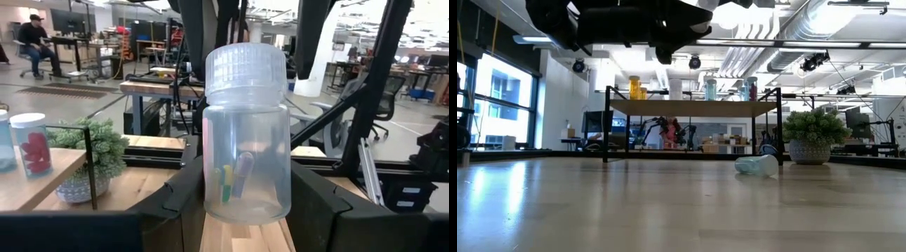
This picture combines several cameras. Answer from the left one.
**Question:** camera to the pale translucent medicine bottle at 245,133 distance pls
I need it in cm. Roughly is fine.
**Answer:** 8 cm.

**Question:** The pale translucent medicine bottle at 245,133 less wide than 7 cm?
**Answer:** Yes.

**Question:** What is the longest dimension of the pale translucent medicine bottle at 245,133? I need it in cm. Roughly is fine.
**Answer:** 6 cm.

